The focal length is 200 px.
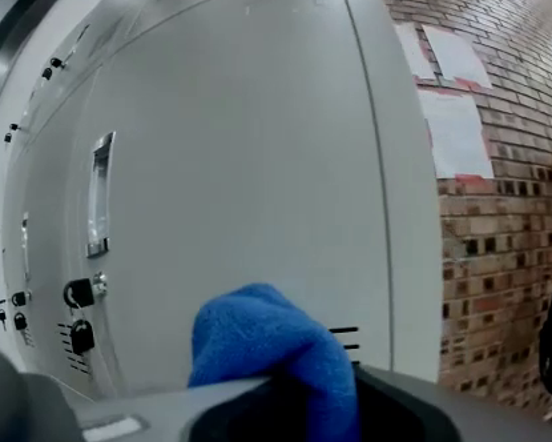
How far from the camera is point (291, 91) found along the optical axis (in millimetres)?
125

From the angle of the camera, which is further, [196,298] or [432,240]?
[196,298]

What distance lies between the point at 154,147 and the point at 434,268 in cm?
21.3

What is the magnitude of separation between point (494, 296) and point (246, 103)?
74.5cm

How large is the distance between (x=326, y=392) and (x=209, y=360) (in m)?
0.06

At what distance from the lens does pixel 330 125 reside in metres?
0.12

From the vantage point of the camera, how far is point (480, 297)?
359 mm

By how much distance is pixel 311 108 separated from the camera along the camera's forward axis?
120 millimetres

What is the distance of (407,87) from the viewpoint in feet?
0.35

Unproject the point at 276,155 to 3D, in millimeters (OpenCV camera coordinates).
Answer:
(-1, -39, 123)

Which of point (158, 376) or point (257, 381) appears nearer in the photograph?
point (257, 381)

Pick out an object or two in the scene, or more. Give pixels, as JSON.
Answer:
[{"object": "brick wall", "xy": [522, 180]}]

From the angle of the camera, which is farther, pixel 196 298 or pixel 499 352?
pixel 499 352

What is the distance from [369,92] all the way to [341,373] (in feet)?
0.52

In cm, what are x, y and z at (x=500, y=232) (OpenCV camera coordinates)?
(64.7, -0.5, 36.5)

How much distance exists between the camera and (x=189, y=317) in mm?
132

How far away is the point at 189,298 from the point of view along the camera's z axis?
133mm

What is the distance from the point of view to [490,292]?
1.152ft
